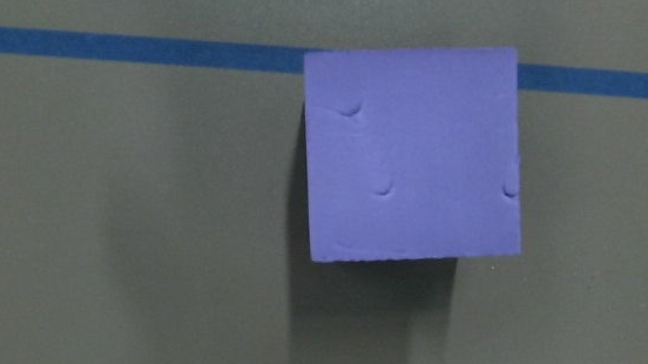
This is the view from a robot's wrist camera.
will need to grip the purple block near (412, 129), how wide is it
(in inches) For the purple block near (412, 129), the width is 2.4 inches.
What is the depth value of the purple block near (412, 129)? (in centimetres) The camera sees the purple block near (412, 129) at a depth of 15.5 centimetres.
